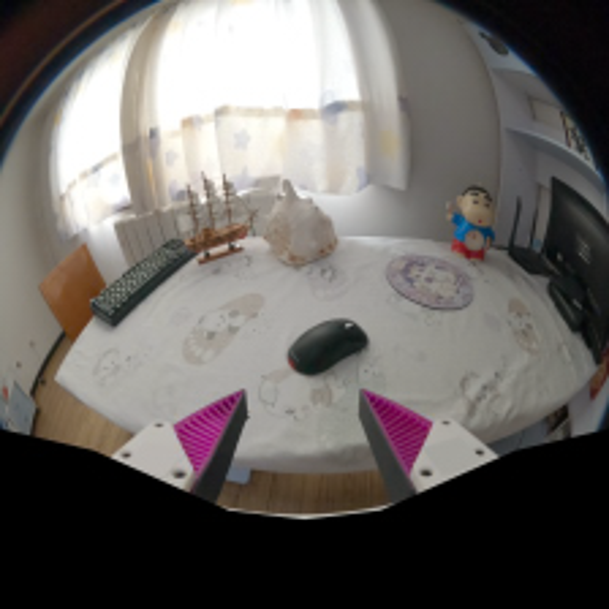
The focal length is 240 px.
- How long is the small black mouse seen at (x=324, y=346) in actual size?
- 11.4 cm.
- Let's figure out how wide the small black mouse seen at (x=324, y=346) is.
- 6.4 cm.
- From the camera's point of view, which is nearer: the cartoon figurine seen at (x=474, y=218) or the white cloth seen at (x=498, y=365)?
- The white cloth.
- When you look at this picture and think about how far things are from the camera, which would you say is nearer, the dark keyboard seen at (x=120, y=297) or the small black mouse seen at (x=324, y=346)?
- The small black mouse.
